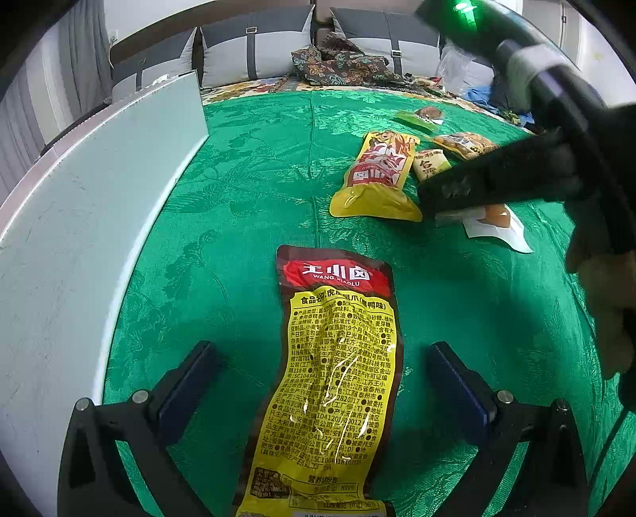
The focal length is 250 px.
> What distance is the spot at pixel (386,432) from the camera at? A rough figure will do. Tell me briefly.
It's roughly 8 cm from the lens.
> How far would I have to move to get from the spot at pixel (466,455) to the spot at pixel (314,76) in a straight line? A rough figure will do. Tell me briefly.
That's roughly 100 cm.
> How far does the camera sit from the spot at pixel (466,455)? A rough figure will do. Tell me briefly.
The camera is 8 cm from the spot at pixel (466,455).
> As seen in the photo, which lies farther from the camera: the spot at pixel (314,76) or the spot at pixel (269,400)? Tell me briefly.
The spot at pixel (314,76), it's more distant.
